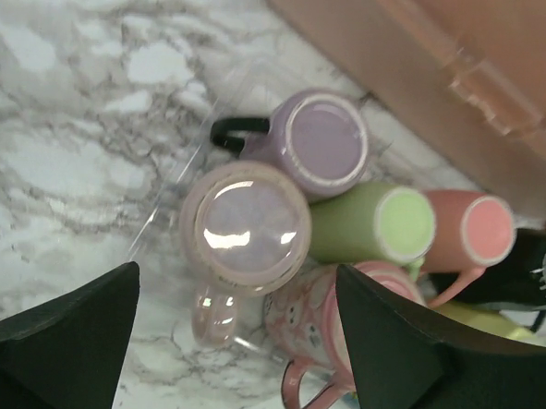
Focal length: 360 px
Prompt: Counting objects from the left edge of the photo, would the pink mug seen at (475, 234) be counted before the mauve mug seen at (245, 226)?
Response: No

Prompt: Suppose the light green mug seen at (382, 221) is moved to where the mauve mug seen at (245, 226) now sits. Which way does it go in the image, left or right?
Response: Left

